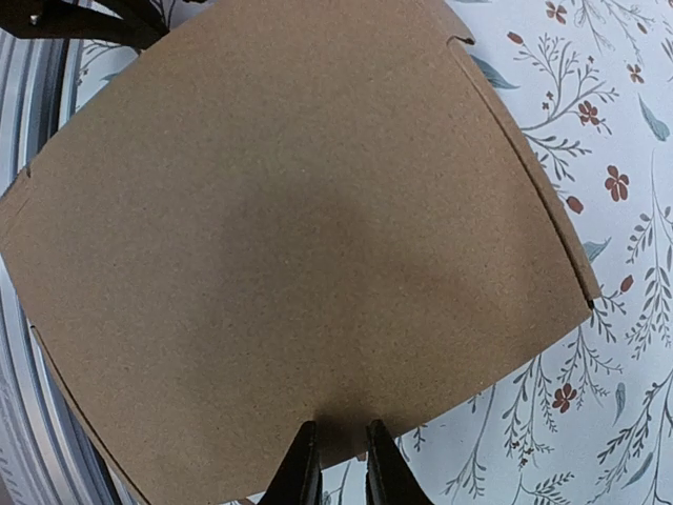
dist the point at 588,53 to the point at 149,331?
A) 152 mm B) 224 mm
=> B)
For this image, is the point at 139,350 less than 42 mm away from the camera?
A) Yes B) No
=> B)
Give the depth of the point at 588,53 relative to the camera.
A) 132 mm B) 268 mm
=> A)
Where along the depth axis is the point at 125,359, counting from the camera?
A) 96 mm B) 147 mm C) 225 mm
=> A)
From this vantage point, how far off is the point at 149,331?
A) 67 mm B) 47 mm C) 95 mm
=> C)
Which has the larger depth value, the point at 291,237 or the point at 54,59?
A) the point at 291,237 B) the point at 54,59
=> B)
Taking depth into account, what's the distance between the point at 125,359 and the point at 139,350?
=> 7 mm
